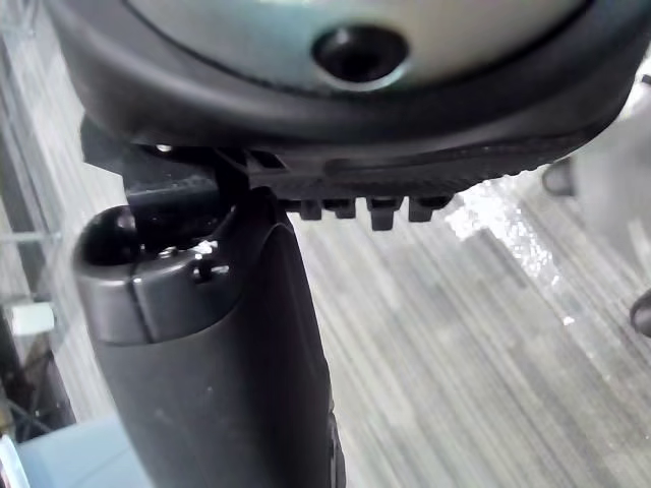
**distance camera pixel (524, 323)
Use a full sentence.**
Pixel (524, 323) sits 0.575 m from the camera.

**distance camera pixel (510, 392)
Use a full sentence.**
Pixel (510, 392) sits 0.600 m from the camera.

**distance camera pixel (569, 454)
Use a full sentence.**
Pixel (569, 454) sits 0.564 m from the camera.

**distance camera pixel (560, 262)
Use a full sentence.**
Pixel (560, 262) sits 0.537 m from the camera.

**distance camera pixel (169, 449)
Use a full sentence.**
Pixel (169, 449) sits 0.057 m from the camera.

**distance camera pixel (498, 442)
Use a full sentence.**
Pixel (498, 442) sits 0.618 m from the camera.

